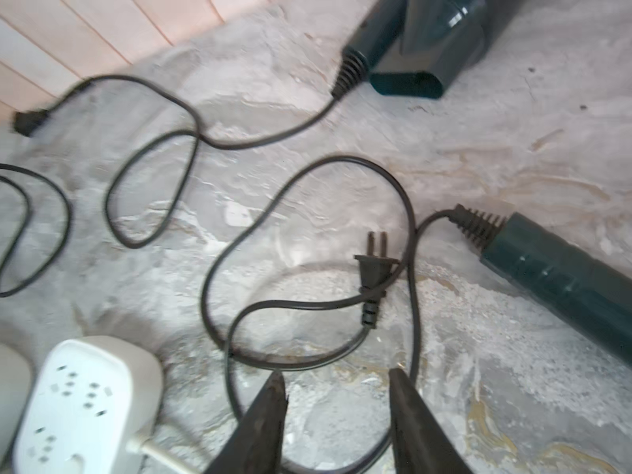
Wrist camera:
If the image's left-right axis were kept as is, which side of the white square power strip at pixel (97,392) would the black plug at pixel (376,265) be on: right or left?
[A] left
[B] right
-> [B]
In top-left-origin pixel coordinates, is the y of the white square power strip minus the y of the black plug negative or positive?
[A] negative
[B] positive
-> [B]
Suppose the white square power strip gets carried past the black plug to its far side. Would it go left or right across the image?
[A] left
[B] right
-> [B]
